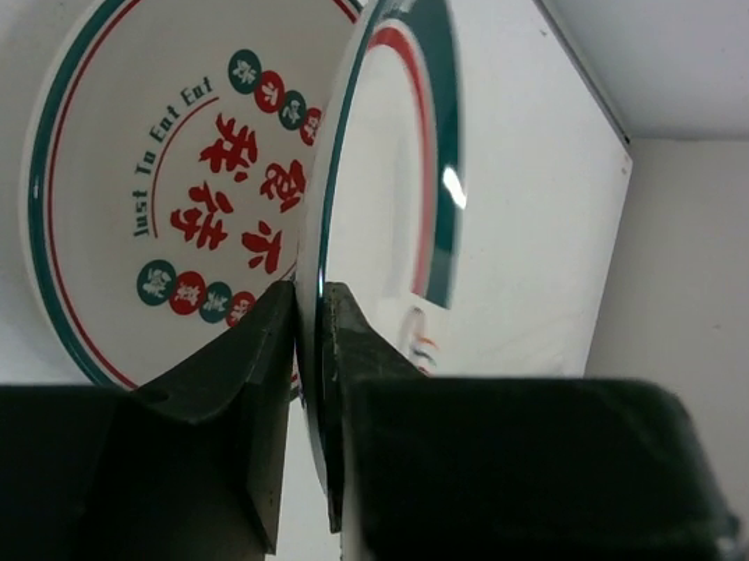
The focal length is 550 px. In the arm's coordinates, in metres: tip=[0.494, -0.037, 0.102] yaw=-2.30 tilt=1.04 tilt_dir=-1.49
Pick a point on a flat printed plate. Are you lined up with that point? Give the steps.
Flat printed plate: pixel (156, 212)
Spot straight below the gripper: (148, 249)
Offset right in the image ≈ 0.004 m
Offset up in the image ≈ 0.013 m
Image right, in the arm's axes = (cos(yaw), sin(yaw)) = (cos(-2.30), sin(-2.30)) = (-0.666, -0.746)
Image up, in the arm's axes = (-sin(yaw), cos(yaw)) = (0.746, -0.666)
Move = offset right × image right + offset up × image up = 0.004 × (-0.666, -0.746) + 0.013 × (0.746, -0.666) = (0.007, -0.012) m
New position = tip + move = (0.494, -0.037) + (0.007, -0.012) = (0.501, -0.049) m
Length of the move = √(0.007² + (-0.012)²) = 0.014 m
Lined up (within 0.02 m)? 0.014 < 0.02, so yes
